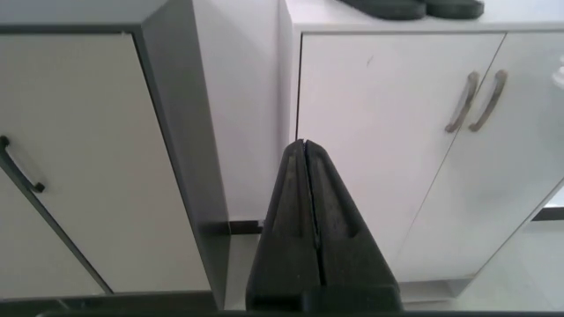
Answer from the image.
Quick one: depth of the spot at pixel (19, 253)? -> It's about 54.4 cm away.
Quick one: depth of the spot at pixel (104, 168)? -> It's about 41.6 cm away.
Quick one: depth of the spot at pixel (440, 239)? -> It's about 58.0 cm away.
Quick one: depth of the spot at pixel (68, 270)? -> It's about 59.1 cm away.
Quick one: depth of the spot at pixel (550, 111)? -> It's about 38.7 cm away.
